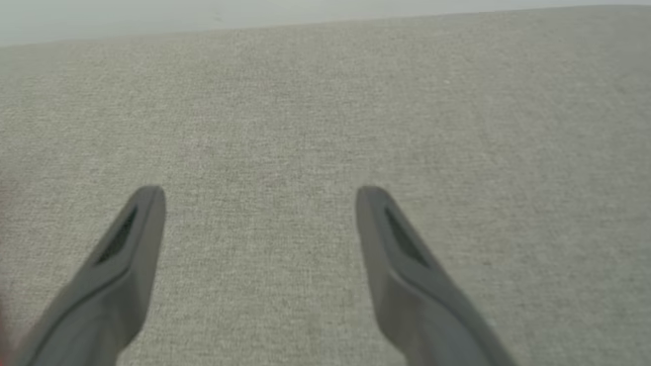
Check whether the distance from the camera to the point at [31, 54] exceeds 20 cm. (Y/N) Y.
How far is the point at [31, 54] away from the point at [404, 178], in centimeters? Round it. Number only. 35
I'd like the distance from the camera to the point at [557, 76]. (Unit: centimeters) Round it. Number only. 33
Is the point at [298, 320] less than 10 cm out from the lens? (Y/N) N.
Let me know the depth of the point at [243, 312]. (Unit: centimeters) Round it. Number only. 20
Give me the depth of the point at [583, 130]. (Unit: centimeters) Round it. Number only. 29
